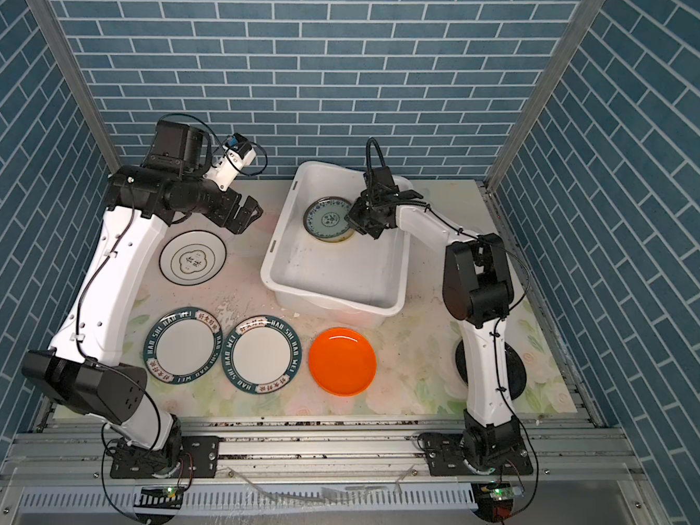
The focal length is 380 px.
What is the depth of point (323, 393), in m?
0.831
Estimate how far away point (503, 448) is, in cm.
65.8
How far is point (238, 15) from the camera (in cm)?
87.2
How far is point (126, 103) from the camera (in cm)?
105.0
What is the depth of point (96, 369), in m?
0.404
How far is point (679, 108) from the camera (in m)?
0.667
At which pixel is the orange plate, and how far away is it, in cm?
(342, 360), 87.0 cm
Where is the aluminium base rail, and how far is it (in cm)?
(267, 466), 74.2 cm
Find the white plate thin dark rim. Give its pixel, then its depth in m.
(194, 257), 1.048 m
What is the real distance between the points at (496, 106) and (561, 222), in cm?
35.3
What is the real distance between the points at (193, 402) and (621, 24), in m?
1.191
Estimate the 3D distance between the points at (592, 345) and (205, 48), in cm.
112.4
